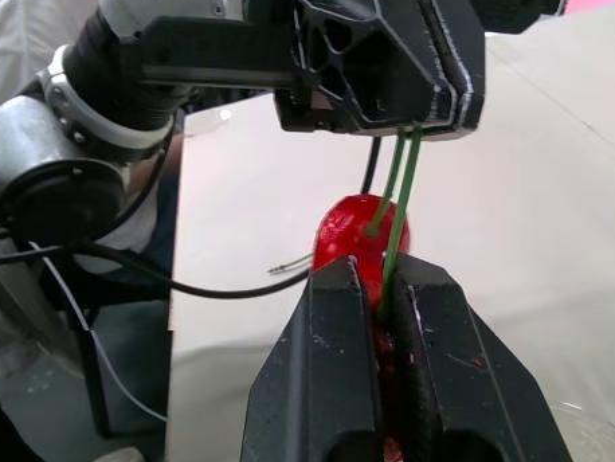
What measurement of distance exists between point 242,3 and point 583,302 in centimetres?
27.4

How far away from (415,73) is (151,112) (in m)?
0.211

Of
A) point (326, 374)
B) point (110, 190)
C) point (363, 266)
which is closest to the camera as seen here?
point (326, 374)

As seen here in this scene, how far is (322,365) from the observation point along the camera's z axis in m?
0.063

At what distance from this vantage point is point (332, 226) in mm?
101

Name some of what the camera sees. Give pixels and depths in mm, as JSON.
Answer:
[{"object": "cherry", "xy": [344, 243], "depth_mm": 98}]

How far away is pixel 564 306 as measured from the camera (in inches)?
12.56

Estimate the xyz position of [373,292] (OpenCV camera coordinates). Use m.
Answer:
(0.011, 0.010, 0.086)

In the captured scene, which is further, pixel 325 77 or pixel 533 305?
pixel 533 305

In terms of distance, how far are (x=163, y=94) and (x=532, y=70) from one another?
0.453 meters

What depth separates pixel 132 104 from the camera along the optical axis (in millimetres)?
257

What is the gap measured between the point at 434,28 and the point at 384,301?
0.043 metres

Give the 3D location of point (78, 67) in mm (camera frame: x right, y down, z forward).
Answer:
(-109, -78, 254)

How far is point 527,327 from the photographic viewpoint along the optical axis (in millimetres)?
314

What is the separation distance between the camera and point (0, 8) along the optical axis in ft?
2.298

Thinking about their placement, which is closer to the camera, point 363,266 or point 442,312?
point 442,312

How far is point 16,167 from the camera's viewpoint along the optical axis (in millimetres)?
264

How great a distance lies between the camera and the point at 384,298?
80mm
